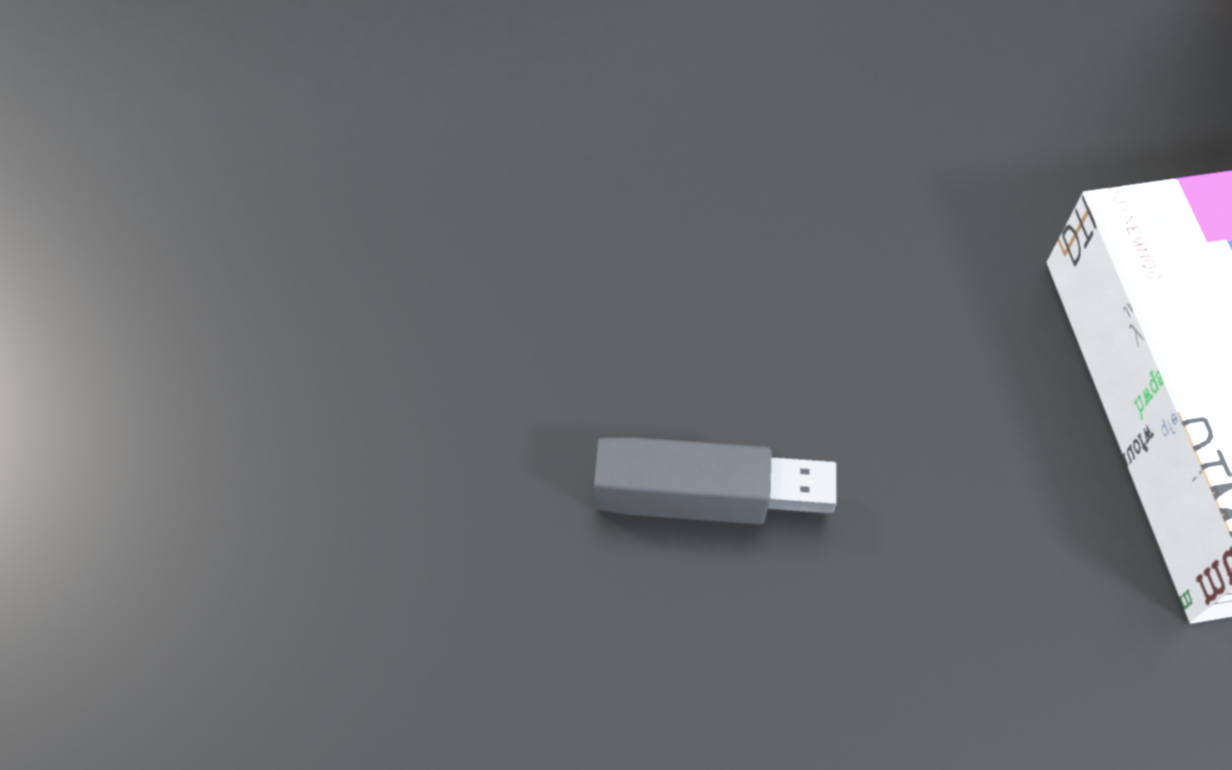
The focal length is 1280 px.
(1) Looking at this photo, what's the depth of the plug at (706, 480)? Answer in cm.
Solution: 22.7 cm.
(2) Which of point (832, 736) and point (345, 154) is at the front, depth-wise?
Solution: Point (832, 736).
(3) What's the camera's distance to point (500, 280)? Answer in cm.
Solution: 26.3 cm.
